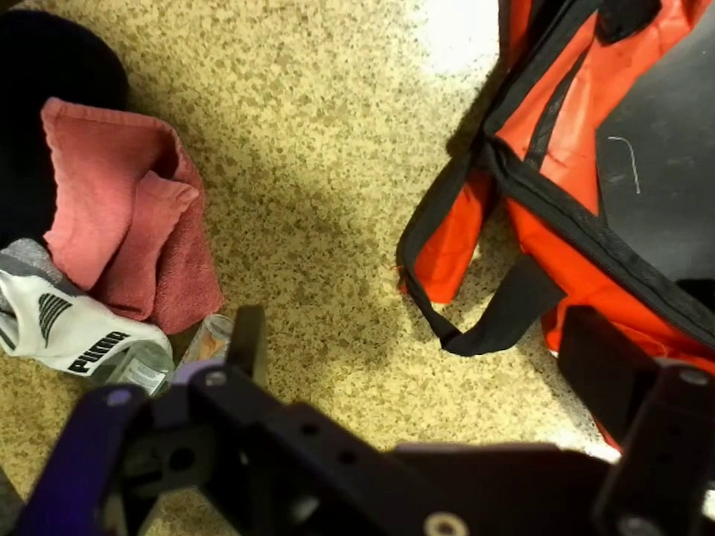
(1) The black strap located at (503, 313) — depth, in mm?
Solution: 345 mm
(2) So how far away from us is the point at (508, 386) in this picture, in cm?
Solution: 45.8 cm
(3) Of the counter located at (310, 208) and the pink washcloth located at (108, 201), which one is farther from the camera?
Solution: the counter
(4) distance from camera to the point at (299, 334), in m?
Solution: 0.448 m
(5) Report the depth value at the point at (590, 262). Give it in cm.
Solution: 33.7 cm
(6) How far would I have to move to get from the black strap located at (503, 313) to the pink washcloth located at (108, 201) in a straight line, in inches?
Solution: 10.6 in
